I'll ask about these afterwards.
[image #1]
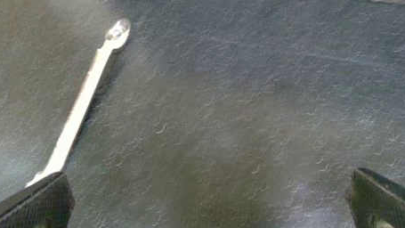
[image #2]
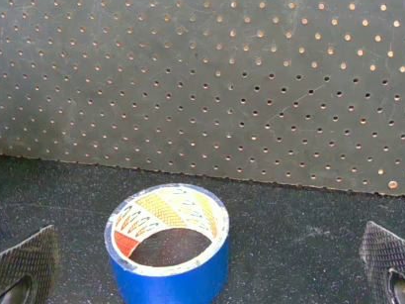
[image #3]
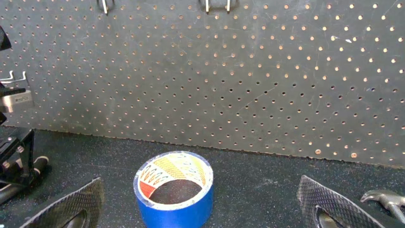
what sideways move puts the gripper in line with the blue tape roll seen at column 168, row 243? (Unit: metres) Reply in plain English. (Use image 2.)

Maybe 0.040 m left.

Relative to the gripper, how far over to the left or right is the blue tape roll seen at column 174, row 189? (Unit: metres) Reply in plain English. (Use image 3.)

Something like 0.040 m left.

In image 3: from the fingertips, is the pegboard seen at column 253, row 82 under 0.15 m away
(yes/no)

No.

